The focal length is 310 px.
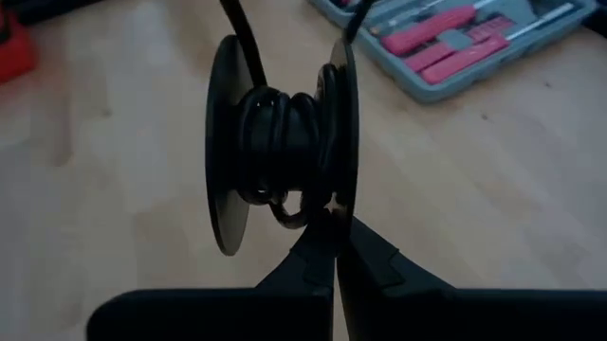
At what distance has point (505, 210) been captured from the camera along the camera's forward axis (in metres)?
0.226

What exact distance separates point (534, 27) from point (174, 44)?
0.386 metres

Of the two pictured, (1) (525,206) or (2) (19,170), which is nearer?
(1) (525,206)

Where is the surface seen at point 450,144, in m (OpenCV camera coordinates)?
(0.122, -0.023, 0.258)

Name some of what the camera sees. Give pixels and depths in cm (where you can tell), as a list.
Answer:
- small black spool (281, 142): 9.8 cm
- thin black cable (276, 120)

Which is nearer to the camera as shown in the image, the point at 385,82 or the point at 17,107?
the point at 385,82

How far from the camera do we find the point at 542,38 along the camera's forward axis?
28.1 cm

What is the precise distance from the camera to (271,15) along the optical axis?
0.379m

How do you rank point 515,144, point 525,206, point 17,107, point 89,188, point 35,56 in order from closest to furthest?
point 525,206 < point 515,144 < point 89,188 < point 17,107 < point 35,56

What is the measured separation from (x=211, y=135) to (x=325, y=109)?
1.40 inches

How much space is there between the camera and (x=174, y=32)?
384mm

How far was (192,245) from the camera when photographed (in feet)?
0.784

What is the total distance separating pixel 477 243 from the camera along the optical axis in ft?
0.708

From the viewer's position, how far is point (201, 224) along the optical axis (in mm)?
247

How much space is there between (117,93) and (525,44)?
1.362 ft

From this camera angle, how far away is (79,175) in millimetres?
286

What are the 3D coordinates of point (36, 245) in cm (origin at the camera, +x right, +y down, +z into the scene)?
(-22.5, 6.2, 25.4)

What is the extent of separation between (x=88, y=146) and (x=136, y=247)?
5.23 inches
